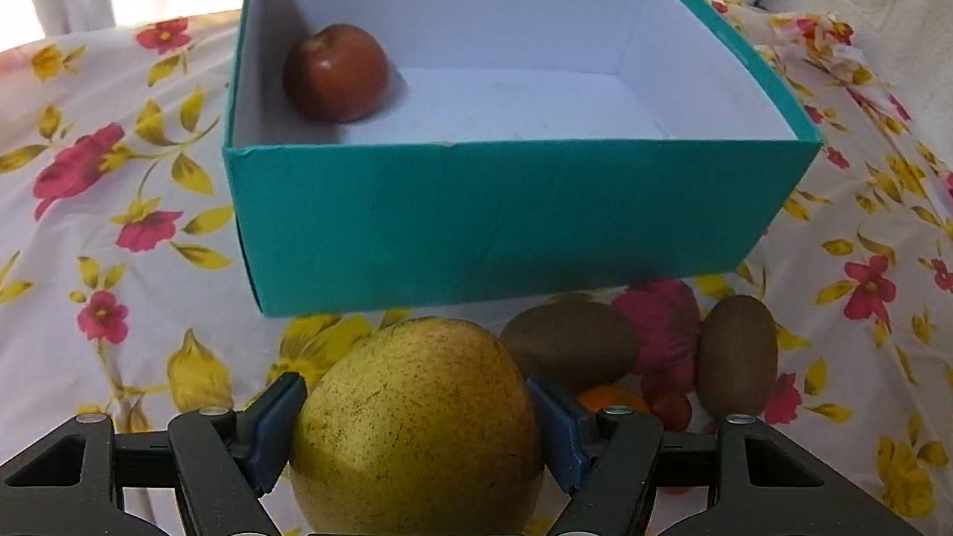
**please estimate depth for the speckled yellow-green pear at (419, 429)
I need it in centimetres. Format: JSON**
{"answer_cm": 10.1}

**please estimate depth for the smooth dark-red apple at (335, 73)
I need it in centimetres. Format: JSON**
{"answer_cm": 33.2}

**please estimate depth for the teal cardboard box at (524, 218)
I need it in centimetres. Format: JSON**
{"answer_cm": 23.4}

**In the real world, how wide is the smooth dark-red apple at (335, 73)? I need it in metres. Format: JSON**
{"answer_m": 0.067}

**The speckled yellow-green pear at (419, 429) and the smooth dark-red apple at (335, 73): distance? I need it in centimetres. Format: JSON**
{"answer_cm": 27.4}

